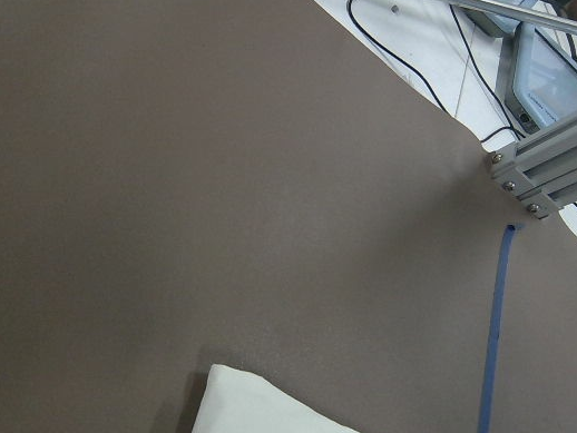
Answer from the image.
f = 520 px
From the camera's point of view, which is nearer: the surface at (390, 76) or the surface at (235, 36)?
The surface at (235, 36)
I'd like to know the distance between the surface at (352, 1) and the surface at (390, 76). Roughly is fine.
25 centimetres
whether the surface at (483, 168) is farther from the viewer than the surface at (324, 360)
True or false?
True
